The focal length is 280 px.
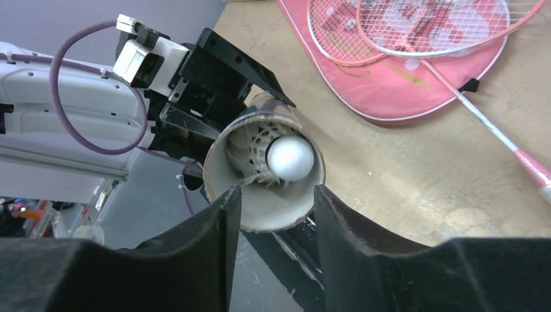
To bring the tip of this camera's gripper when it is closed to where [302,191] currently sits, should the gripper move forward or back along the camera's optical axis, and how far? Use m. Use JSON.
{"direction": "forward", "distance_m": 0.029}

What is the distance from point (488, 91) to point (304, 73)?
0.29 m

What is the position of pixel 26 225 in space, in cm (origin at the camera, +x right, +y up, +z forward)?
(-121.0, -31.1, 132.9)

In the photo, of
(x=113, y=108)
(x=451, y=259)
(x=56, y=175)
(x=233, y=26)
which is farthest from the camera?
(x=56, y=175)

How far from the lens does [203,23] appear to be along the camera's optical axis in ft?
2.49

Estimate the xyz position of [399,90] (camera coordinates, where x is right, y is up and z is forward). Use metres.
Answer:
(0.171, 0.100, 0.403)

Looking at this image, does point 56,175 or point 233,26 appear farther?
point 56,175

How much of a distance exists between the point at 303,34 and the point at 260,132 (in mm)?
429

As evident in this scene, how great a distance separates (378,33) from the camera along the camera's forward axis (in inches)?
17.23

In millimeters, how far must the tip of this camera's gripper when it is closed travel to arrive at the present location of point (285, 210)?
30

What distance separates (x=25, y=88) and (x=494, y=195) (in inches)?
22.67

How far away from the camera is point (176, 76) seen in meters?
0.32

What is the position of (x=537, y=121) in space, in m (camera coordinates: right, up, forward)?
(0.290, 0.045, 0.314)

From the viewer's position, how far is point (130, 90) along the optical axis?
395mm

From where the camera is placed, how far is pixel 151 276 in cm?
5.1

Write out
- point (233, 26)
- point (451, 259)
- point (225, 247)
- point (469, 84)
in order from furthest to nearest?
point (233, 26)
point (469, 84)
point (225, 247)
point (451, 259)

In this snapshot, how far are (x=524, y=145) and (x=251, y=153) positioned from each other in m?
0.32

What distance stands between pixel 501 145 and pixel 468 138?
1.36 inches

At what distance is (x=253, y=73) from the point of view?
0.32 meters

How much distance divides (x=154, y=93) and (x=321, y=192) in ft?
1.15

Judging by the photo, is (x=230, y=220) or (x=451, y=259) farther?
(x=230, y=220)

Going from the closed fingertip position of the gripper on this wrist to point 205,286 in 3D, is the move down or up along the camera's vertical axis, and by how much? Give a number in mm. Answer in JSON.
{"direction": "down", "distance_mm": 23}

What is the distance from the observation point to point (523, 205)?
12.05 inches

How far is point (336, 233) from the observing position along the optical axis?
0.10 meters

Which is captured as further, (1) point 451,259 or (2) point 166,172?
(2) point 166,172

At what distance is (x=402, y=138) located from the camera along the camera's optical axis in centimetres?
39.8

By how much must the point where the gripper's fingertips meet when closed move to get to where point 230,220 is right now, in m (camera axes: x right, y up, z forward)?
(-0.020, -0.011, -0.026)
